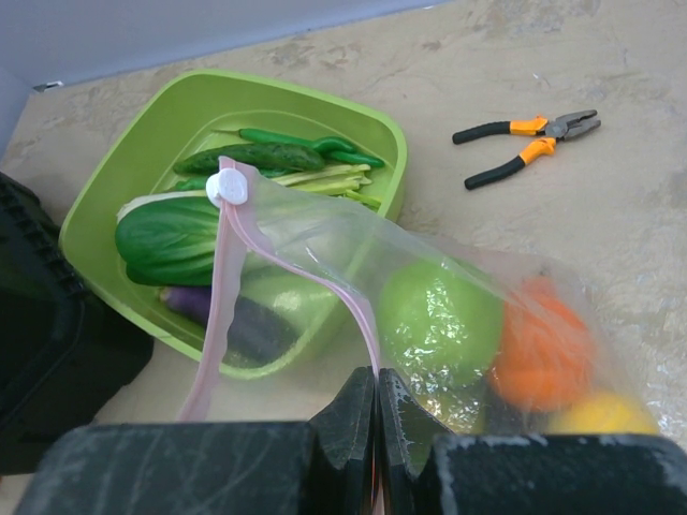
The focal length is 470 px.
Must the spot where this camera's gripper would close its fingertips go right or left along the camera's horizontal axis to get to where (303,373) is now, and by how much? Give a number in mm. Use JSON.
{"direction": "left", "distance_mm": 48}

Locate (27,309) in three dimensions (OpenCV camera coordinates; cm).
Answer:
(-25.8, 4.3, 40.2)

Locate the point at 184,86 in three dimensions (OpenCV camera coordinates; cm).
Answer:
(-18.9, -20.4, 57.5)

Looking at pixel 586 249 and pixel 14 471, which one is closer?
pixel 586 249

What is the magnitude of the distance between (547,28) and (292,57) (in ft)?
1.074

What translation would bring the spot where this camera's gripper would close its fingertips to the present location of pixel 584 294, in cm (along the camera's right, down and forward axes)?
(19.7, -0.6, 23.8)

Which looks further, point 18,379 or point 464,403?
point 18,379

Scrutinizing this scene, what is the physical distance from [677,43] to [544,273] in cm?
28.3

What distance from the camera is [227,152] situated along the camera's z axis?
1.837ft

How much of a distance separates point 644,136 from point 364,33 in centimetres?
36.7

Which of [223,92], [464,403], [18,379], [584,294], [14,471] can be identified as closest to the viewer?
[464,403]

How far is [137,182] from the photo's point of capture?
0.590 metres

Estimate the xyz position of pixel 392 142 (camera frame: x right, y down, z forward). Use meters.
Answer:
(0.046, -0.108, 0.436)

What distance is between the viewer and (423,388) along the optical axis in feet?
0.968

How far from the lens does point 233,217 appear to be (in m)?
0.192

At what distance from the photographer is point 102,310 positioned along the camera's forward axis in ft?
1.509

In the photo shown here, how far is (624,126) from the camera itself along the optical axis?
0.429 metres

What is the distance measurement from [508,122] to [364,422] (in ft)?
1.443

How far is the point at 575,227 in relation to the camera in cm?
40.8

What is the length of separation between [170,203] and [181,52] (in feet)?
1.158

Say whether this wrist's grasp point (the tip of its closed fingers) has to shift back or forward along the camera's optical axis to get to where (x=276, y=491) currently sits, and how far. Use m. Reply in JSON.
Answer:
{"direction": "back", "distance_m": 0.115}

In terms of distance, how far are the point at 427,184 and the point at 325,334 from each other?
0.637ft

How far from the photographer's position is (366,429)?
91 mm

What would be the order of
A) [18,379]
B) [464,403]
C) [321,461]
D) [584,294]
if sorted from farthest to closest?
1. [18,379]
2. [584,294]
3. [464,403]
4. [321,461]

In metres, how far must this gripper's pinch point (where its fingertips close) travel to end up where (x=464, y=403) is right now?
0.186

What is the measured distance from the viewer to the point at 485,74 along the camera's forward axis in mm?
512

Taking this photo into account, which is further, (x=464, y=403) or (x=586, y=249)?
(x=586, y=249)
